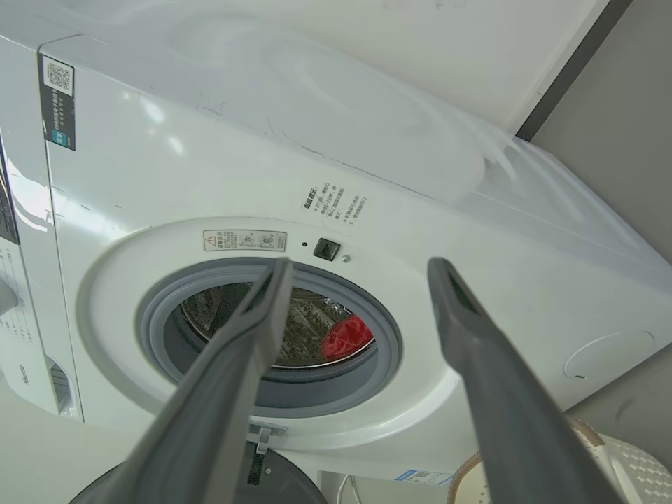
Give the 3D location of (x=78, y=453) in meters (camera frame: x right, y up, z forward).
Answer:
(-0.741, -0.582, 1.006)

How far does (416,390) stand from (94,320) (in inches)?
17.54

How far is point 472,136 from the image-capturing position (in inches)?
22.42

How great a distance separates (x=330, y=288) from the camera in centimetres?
38.6

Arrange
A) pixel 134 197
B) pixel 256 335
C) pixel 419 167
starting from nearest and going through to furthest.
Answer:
pixel 256 335 → pixel 134 197 → pixel 419 167

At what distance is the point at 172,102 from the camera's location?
0.827 ft

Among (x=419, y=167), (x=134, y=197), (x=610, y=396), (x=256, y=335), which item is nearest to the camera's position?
(x=256, y=335)

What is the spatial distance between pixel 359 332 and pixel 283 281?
1.815 ft

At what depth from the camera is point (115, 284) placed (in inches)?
15.55

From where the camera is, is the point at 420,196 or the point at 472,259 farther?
the point at 472,259

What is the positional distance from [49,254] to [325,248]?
0.276 metres

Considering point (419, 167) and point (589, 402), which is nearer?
point (419, 167)

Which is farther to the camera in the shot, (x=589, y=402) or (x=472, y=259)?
(x=589, y=402)

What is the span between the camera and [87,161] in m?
0.285

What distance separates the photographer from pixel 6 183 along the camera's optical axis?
30.6cm

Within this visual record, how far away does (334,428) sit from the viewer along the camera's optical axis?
606 mm

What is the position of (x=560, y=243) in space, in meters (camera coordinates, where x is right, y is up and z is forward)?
(0.224, 0.008, 0.332)

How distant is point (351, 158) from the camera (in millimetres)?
288

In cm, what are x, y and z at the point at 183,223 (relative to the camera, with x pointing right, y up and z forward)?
(-14.5, 2.7, 33.8)

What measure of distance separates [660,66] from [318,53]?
0.598 metres

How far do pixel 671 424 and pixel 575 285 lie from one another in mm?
262

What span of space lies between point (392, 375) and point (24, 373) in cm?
54.1

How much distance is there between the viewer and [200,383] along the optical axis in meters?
0.073
